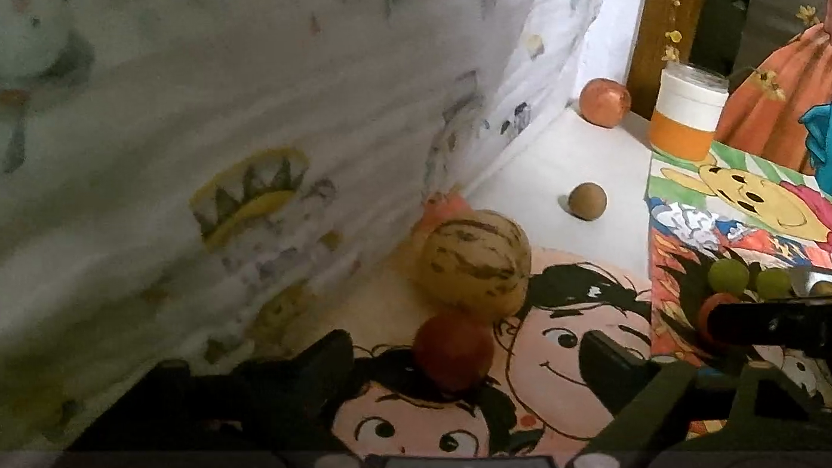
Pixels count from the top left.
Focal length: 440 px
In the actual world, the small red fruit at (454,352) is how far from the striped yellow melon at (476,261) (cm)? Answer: ~3.8 cm
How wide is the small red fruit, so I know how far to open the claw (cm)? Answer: ~3.1 cm
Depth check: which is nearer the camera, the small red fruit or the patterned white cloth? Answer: the patterned white cloth
